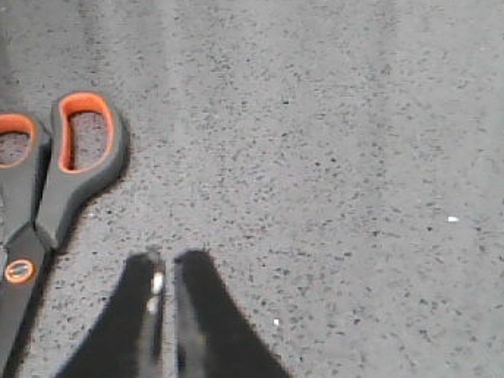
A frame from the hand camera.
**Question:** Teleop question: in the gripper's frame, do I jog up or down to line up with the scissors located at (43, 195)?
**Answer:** down

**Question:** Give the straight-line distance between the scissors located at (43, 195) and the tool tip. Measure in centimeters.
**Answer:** 19.5 centimetres

